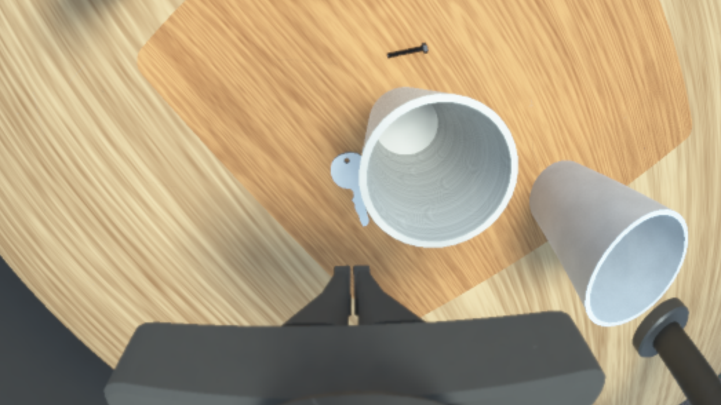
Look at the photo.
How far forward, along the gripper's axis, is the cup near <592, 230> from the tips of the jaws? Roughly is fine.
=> ~2 cm.
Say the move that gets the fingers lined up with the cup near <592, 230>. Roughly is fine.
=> 13 cm right / 1 cm up.
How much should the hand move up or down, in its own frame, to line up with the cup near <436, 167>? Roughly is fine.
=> 2 cm up.
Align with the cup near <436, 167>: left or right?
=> Right.
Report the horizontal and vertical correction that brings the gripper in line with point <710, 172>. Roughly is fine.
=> 37 cm right / 3 cm up.
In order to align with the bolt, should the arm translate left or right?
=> Right.
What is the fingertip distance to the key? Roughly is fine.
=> ~10 cm.
